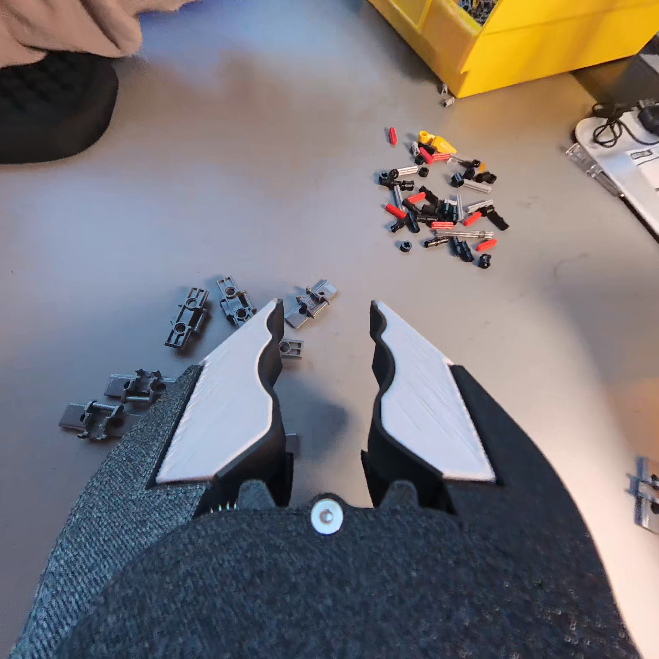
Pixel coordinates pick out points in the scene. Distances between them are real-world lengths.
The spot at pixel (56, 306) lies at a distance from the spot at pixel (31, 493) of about 9.6 centimetres.
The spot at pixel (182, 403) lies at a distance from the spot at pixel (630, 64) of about 55.7 centimetres.
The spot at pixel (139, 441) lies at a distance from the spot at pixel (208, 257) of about 14.2 centimetres.
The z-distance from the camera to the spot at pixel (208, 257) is 18.6 centimetres.
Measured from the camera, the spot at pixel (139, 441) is 6.9 centimetres away.
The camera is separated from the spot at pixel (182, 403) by 7.9 centimetres.
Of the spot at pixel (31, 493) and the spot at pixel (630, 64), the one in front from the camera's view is the spot at pixel (31, 493).
